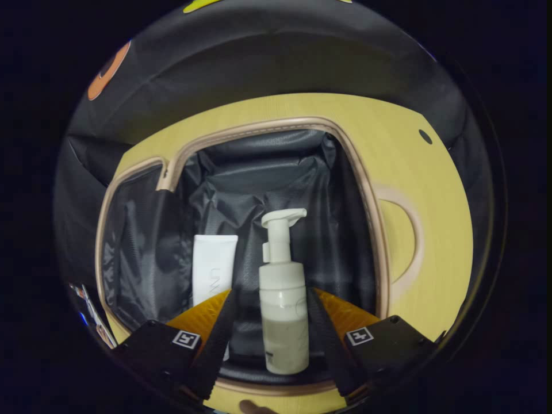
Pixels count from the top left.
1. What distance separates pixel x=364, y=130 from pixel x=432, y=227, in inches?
9.1
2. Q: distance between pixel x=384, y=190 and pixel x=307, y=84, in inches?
15.6
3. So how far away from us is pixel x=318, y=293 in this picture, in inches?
4.9
